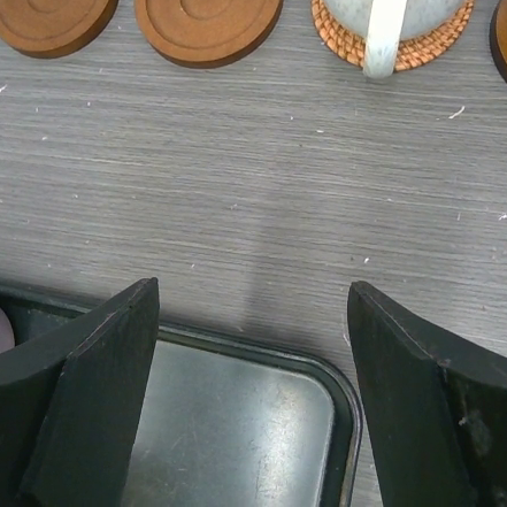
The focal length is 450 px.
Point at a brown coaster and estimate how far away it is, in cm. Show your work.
Position in the image: (207, 9)
Edge pixels: (136, 11), (279, 11)
Size in the image = 279 - 136 = 143 px
Physical size: about 10.5 cm
Depth = focal length * physical size / size in the image = 450 * 10.5 / 143 = 33.0 cm
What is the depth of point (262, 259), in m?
0.295
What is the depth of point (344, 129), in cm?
29.9
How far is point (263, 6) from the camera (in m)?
0.311
